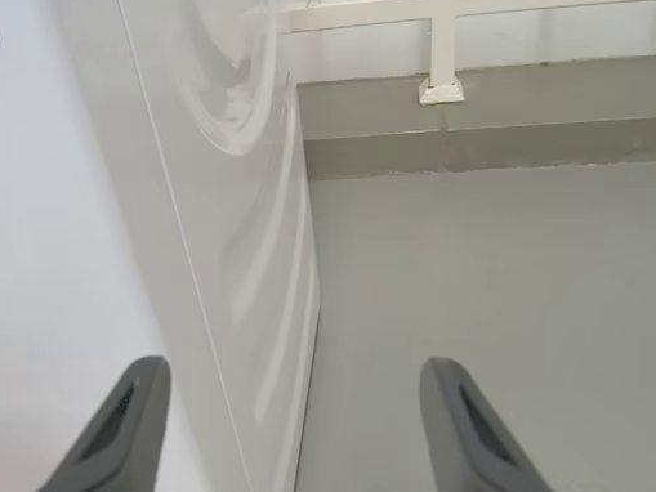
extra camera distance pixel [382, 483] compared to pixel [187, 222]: 278 millimeters
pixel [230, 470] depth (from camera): 375 millimeters
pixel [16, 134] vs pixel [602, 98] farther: Pixel [602, 98]
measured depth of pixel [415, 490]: 584 millimeters
